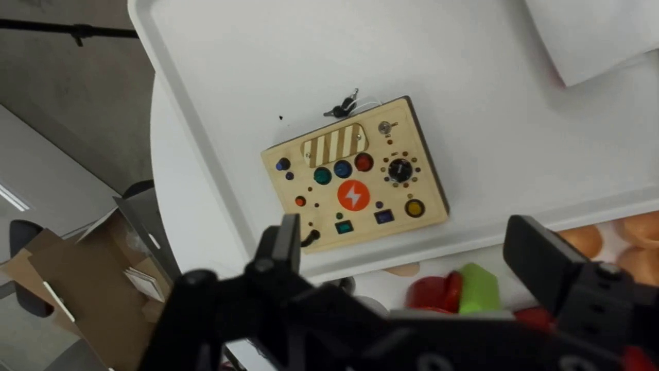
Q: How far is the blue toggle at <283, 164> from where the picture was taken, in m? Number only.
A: 0.469
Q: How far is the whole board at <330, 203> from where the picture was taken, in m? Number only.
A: 0.474
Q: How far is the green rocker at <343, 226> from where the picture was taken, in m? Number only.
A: 0.477
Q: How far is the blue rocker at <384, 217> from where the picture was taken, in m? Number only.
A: 0.453
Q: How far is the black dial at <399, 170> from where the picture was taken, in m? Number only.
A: 0.421
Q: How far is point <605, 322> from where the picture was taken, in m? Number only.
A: 0.088
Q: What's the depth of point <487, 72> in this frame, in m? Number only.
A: 0.398
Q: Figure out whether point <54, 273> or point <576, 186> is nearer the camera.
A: point <576, 186>
